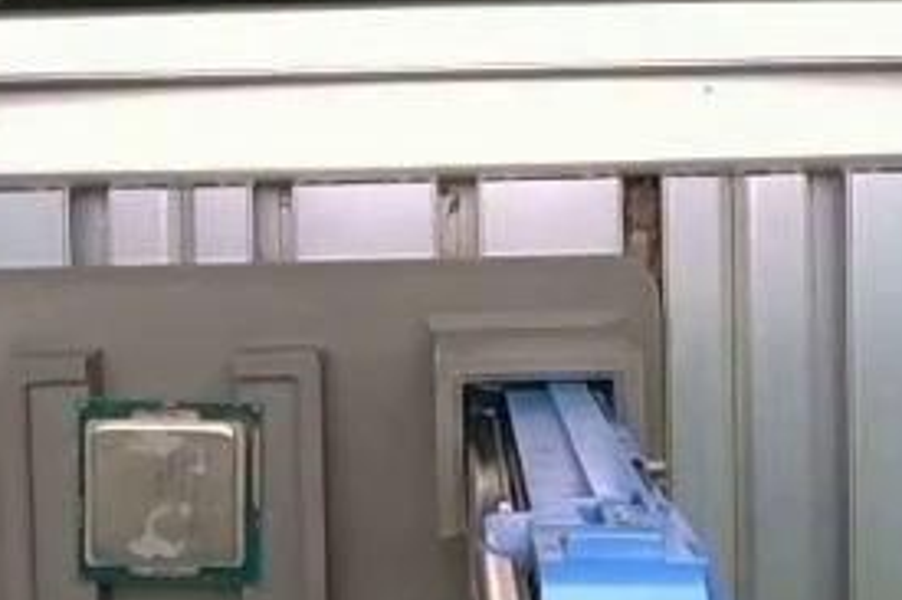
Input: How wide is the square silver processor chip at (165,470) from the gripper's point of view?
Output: approx. 1.3 in
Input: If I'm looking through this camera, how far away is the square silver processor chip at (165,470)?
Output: approx. 10.1 in
